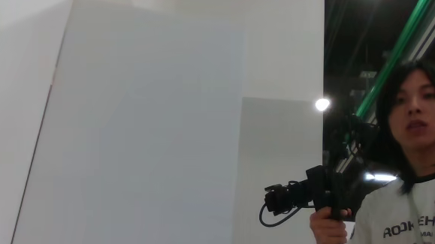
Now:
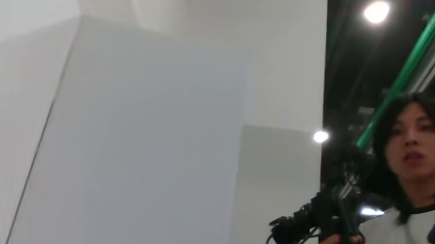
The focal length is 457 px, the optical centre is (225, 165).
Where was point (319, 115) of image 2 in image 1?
[320, 83]
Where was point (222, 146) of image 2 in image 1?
[222, 124]
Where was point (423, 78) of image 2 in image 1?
[424, 39]
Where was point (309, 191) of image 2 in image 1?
[312, 160]
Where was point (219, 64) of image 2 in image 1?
[216, 41]
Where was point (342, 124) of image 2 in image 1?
[343, 90]
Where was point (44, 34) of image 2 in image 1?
[37, 19]
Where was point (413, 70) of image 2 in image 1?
[414, 31]
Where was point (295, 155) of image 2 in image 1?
[297, 125]
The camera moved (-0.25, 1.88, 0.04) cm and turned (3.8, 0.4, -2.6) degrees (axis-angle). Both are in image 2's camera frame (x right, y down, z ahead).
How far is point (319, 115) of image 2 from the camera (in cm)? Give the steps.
Match in image 1: (320, 83)
Lens distortion: small
With the camera's turn undone = (320, 83) rotated by (-3.8, -0.4, 2.6) degrees = (319, 118)
Parallax in y = 118 - 115 = 3 px, too small to triangulate
Estimated depth: about 214.3 cm
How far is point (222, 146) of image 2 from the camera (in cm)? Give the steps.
Match in image 1: (222, 124)
Lens distortion: small
With the camera's turn undone = (222, 124) rotated by (-3.8, -0.4, 2.6) degrees = (220, 154)
Parallax in y = 154 - 146 = 8 px, too small to triangulate
Estimated depth: about 93.2 cm
